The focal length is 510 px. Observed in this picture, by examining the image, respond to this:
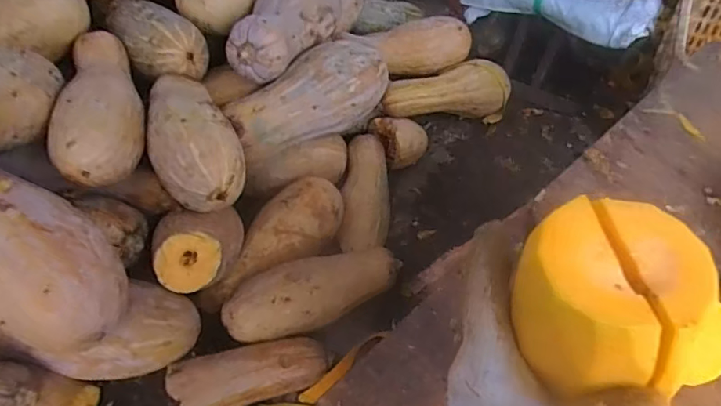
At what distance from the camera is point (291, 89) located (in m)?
0.88

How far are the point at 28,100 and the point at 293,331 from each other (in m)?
0.49

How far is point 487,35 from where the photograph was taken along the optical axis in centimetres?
128.2

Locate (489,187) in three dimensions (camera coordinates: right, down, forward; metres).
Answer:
(0.265, -0.031, 1.039)

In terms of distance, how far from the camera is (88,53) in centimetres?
82.9

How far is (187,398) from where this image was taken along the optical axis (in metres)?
0.73

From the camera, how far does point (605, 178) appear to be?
1.894ft

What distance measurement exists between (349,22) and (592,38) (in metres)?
0.53

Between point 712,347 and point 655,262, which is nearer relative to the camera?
point 655,262

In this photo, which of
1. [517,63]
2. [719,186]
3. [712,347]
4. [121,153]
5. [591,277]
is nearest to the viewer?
[591,277]

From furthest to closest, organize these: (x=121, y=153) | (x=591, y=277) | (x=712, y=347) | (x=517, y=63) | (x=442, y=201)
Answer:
(x=517, y=63)
(x=442, y=201)
(x=121, y=153)
(x=712, y=347)
(x=591, y=277)

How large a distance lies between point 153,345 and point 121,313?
10.0cm

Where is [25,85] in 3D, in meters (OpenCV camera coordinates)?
(-0.439, -0.155, 0.699)

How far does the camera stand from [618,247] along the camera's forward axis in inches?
9.91

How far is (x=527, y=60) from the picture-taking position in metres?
1.22

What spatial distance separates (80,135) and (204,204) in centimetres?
18.0

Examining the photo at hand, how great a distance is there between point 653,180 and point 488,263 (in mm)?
392

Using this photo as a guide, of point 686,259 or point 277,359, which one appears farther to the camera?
point 277,359

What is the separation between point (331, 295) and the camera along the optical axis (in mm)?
817

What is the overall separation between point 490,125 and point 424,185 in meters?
0.24

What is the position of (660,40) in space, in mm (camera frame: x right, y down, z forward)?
(681, -369, 1136)

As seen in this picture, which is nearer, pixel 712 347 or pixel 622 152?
pixel 712 347

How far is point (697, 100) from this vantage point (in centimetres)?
63.5
